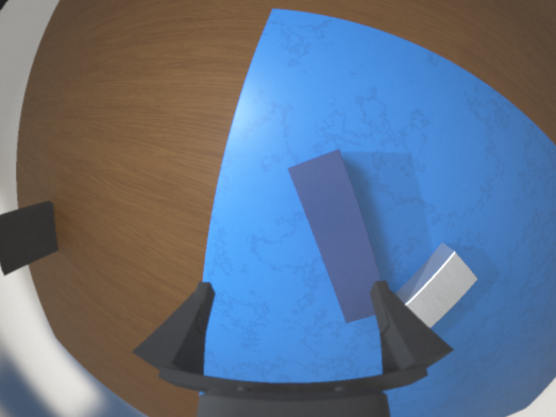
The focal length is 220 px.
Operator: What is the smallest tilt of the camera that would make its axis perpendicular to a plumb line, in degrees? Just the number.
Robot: 74
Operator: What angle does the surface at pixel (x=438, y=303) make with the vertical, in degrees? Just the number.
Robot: 90
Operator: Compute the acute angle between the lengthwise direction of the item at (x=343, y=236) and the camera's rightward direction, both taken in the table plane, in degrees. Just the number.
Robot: 68
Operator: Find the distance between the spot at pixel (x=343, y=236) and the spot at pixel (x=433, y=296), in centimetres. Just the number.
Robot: 17
